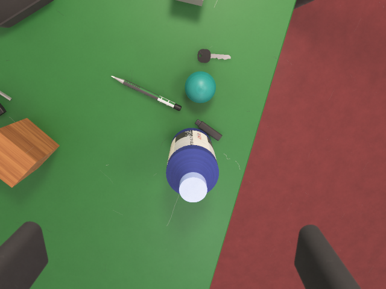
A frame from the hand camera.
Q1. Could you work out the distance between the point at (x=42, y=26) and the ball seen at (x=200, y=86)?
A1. 22.9 centimetres

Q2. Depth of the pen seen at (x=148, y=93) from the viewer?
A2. 37.8 centimetres

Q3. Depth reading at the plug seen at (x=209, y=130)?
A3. 39.9 centimetres

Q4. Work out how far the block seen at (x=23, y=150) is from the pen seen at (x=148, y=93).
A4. 17.9 centimetres

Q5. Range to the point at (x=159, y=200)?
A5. 44.2 centimetres

